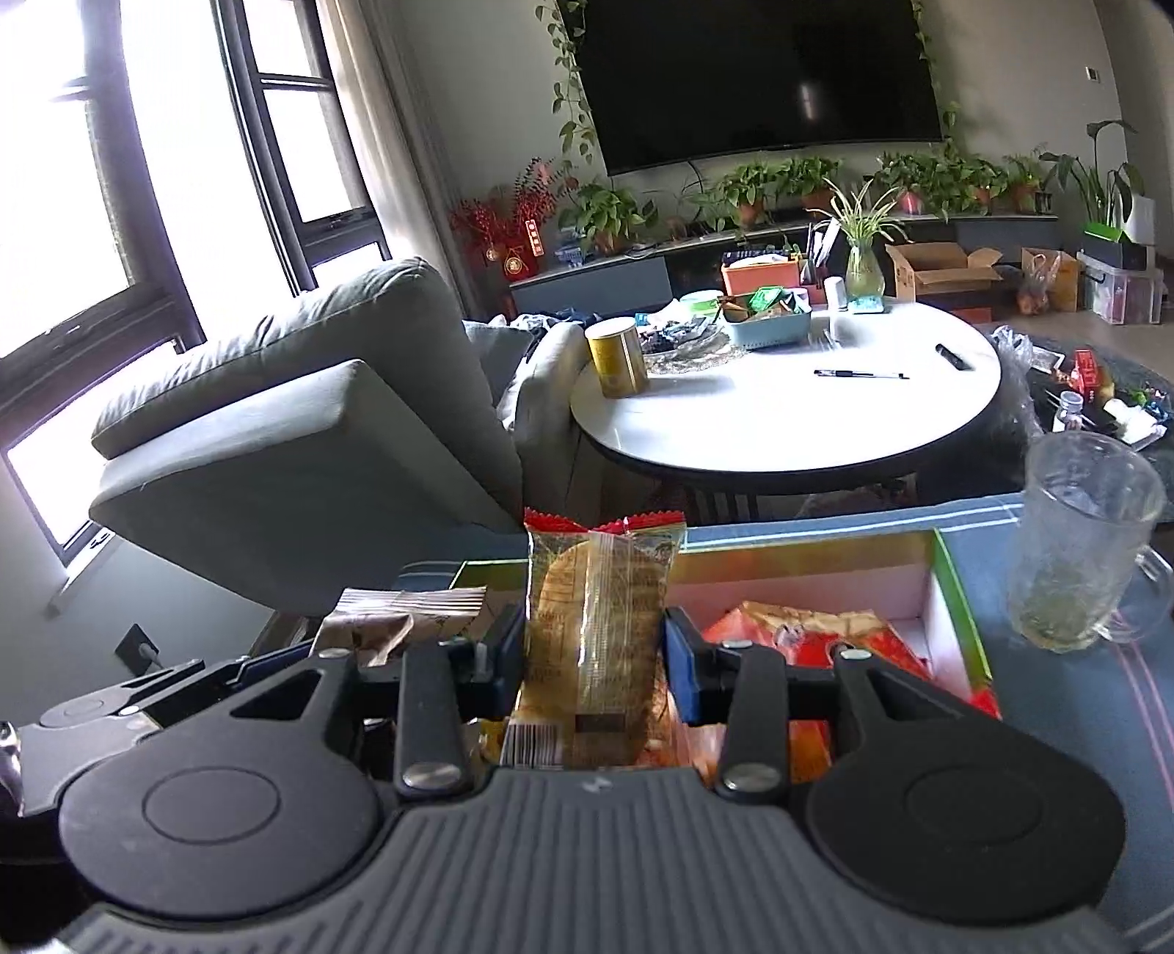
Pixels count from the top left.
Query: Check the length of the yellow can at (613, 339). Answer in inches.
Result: 4.7
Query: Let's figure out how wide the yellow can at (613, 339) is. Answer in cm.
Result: 7.2
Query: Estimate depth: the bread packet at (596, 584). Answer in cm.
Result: 12.7
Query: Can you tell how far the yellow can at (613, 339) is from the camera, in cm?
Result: 77.1
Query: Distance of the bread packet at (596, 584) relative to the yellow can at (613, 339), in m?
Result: 0.687
